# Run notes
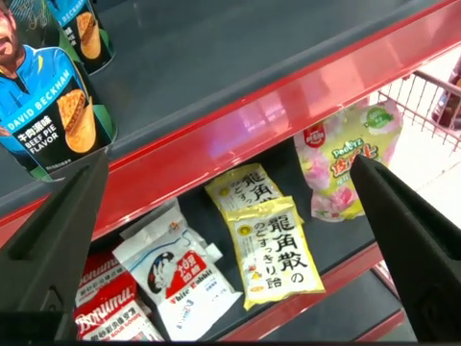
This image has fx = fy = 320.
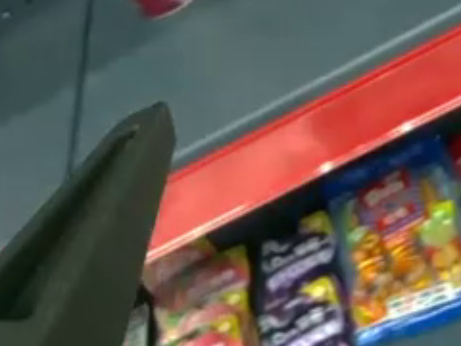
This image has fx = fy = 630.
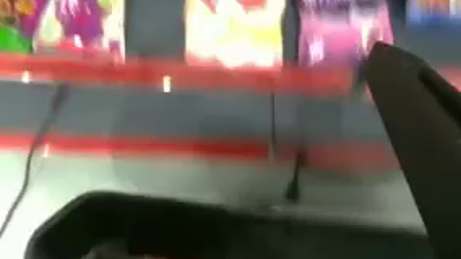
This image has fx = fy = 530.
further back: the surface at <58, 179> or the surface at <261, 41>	the surface at <58, 179>
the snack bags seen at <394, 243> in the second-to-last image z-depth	0.710m
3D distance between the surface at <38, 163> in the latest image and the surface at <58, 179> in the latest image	0.048m
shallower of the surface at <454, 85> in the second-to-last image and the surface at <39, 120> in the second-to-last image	the surface at <454, 85> in the second-to-last image
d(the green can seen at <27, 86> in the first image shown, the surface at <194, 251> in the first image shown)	0.447m
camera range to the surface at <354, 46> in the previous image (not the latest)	0.350m
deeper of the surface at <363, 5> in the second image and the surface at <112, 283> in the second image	the surface at <363, 5> in the second image
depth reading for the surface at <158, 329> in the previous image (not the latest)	0.883m
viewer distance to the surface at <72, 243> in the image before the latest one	0.102m
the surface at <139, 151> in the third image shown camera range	1.032m
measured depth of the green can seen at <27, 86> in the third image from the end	0.152m
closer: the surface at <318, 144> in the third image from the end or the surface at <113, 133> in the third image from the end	the surface at <113, 133> in the third image from the end
